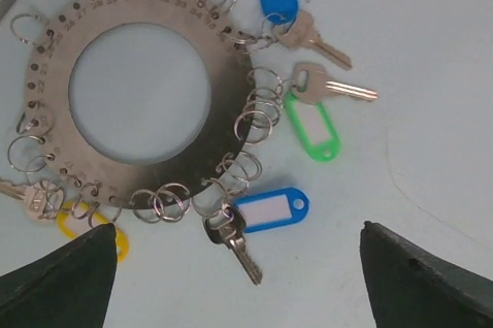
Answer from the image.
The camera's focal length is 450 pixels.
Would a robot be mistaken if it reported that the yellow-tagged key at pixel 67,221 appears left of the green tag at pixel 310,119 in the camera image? no
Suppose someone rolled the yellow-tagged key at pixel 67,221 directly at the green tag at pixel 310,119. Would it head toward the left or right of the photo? right
